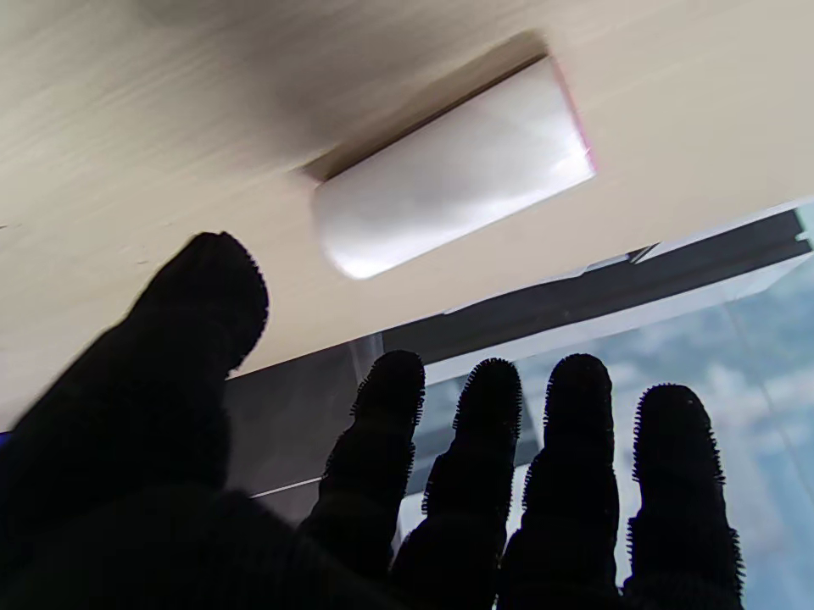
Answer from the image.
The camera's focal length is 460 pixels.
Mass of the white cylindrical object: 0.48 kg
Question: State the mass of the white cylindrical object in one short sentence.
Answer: The white cylindrical object has a mass of 0.48 kg.

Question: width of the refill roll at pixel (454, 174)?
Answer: About 4.1 cm, judging by the image.

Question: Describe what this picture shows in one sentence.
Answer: A black, ridged robotic hand reaches toward a white cylindrical roll lying on a pale wooden surface, with a window-like bright area beyond.

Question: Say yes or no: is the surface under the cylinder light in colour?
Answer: Yes, it's pale beige.

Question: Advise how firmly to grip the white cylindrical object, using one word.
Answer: Gently

